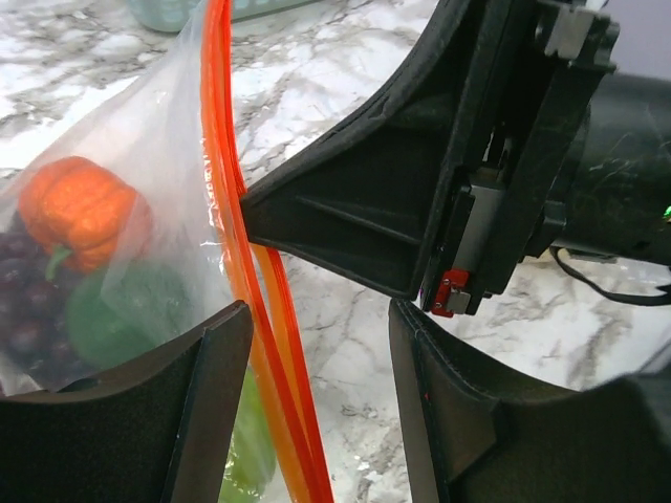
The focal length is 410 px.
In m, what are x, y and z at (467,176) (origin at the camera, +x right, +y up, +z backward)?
(0.036, 0.023, -0.116)

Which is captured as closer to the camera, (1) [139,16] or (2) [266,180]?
(2) [266,180]

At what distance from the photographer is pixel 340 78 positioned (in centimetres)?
42.4

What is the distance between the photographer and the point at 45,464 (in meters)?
0.048

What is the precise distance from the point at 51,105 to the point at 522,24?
1.283 ft

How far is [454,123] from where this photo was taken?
11.2 cm

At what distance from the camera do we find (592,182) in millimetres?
113

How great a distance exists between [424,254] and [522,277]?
0.297 metres

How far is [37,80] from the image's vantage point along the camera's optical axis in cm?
35.3

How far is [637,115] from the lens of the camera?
111 millimetres

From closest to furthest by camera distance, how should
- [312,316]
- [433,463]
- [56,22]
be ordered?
[433,463] → [312,316] → [56,22]

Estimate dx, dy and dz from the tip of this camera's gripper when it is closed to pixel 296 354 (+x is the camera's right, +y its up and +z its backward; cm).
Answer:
(-1.0, -2.0, -1.1)

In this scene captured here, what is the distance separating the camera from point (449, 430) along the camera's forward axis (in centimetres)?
7.2

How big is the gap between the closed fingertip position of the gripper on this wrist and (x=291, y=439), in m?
0.053

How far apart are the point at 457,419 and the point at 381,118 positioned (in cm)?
8.7

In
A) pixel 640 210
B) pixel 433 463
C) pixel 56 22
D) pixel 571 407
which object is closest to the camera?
pixel 571 407

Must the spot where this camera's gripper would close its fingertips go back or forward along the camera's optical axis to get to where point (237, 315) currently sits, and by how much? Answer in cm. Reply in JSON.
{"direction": "back", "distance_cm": 2.5}

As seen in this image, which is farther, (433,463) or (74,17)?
(74,17)

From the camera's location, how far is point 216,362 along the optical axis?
103mm

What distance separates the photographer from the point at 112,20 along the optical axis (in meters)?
0.388

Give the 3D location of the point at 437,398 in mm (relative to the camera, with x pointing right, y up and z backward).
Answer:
(19, -28, -81)

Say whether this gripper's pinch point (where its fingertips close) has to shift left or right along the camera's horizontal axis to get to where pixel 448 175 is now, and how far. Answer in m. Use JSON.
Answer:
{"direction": "right", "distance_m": 0.039}

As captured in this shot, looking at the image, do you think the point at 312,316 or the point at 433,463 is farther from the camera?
the point at 312,316

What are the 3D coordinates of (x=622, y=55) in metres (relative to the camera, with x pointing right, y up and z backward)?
(0.346, 0.247, -0.497)

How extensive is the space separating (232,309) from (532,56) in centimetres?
10.9

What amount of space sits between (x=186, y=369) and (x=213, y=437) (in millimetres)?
25

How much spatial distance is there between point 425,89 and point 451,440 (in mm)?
89
